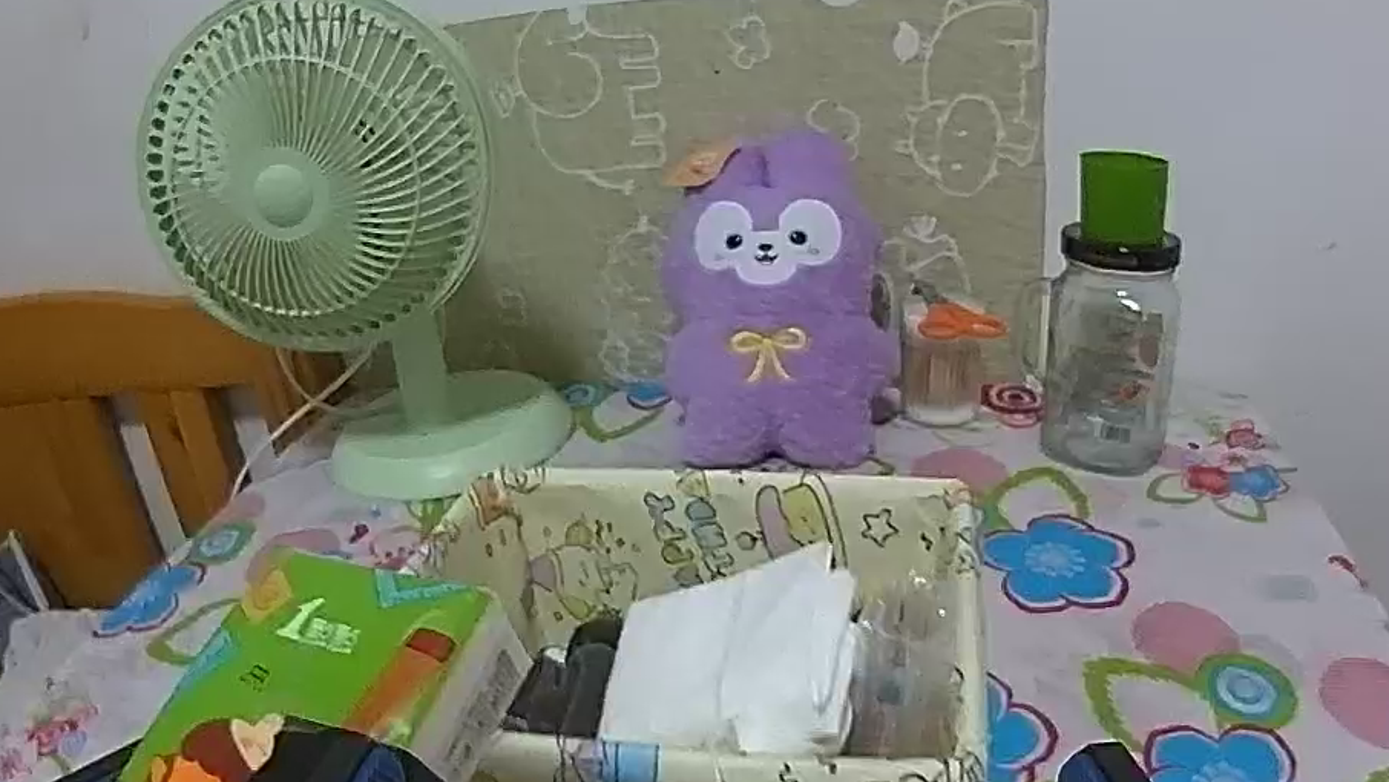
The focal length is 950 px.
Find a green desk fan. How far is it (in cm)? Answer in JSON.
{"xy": [324, 218], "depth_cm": 45.0}
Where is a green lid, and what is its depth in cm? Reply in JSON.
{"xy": [1123, 200], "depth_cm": 47.2}
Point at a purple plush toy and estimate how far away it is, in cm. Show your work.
Location: (776, 310)
Endpoints: (670, 305), (875, 297)
Size in the image = √((875 − 670)² + (305 − 297)²) = 205 px
Actual size ≈ 12.7 cm
Depth = focal length × actual size / size in the image = 950 × 12.7 / 205 = 58.9 cm
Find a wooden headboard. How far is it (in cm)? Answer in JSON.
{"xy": [32, 402], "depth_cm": 79.0}
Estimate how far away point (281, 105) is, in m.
0.42
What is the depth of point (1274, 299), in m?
0.60
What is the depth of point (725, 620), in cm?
29.5
